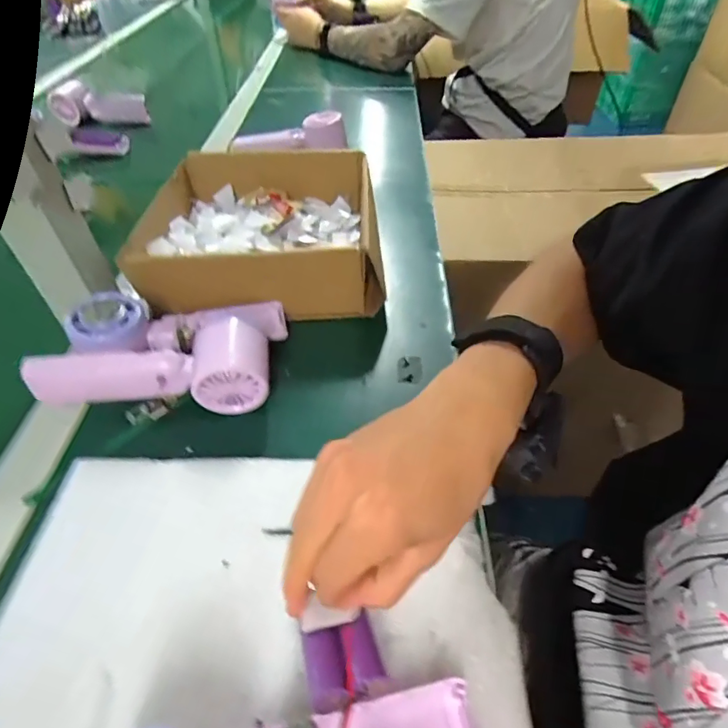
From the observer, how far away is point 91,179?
2.438 feet

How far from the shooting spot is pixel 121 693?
23.5cm

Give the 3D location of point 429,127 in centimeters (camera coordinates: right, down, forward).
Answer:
(16.2, -58.5, 115.7)

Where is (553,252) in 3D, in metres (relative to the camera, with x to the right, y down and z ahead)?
(0.141, -0.083, 0.349)

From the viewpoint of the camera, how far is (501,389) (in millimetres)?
239

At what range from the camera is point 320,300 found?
423mm

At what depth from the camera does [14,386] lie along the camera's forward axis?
0.59 meters

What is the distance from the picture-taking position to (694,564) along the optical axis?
0.22m

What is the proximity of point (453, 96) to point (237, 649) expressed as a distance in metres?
1.21

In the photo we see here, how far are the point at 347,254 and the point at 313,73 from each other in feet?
2.70

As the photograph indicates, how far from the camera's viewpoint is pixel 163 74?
1.82 metres

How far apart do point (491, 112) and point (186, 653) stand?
1.19 meters

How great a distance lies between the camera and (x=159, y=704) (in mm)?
230

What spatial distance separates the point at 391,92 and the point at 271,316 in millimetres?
676

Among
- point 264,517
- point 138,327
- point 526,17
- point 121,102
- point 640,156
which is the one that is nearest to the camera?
point 264,517

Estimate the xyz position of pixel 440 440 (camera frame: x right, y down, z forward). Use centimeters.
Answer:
(3.5, 3.5, 21.5)

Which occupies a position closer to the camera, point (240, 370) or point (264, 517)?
point (264, 517)

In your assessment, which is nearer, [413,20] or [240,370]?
[240,370]

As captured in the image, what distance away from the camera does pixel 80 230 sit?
363 millimetres

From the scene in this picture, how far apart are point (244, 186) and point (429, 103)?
81.2 cm

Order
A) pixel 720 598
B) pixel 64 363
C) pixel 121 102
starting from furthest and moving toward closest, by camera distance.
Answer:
pixel 121 102
pixel 64 363
pixel 720 598

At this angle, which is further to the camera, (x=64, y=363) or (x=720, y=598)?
(x=64, y=363)

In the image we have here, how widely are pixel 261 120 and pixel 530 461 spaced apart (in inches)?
33.40
